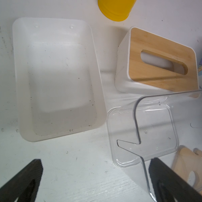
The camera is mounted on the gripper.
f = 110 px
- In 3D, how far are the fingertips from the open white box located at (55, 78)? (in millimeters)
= 181
